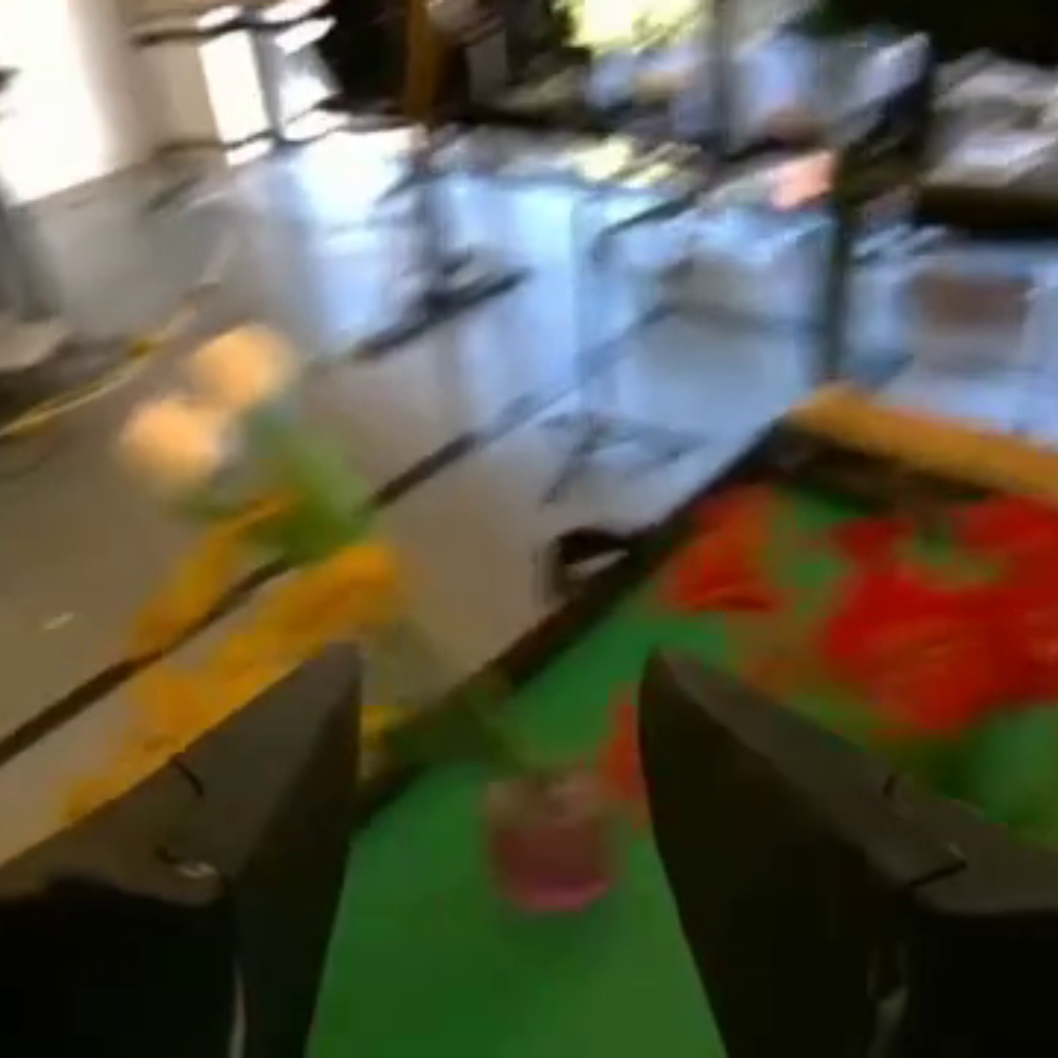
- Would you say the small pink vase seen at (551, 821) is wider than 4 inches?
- No
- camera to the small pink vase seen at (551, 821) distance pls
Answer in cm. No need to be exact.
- Around 45 centimeters.
